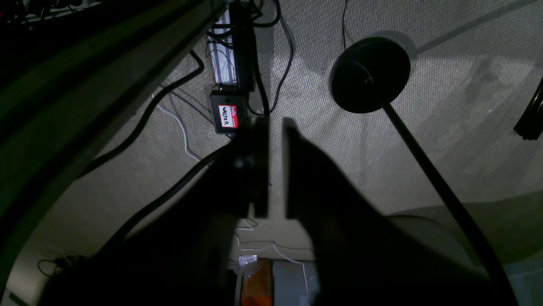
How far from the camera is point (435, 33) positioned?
18.46 inches

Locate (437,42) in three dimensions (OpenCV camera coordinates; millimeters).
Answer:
(342, -229, 478)

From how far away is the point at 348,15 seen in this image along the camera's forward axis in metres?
0.458

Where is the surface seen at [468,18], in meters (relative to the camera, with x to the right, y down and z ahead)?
(0.385, -0.264, 0.450)

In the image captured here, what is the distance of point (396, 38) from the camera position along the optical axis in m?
0.478

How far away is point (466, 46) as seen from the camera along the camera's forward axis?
48.0 centimetres

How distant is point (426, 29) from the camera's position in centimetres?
46.5

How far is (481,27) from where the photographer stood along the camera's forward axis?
457mm

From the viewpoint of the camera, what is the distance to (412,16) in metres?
0.453

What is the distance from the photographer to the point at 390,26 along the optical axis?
0.466m

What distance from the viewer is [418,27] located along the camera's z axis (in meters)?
0.465
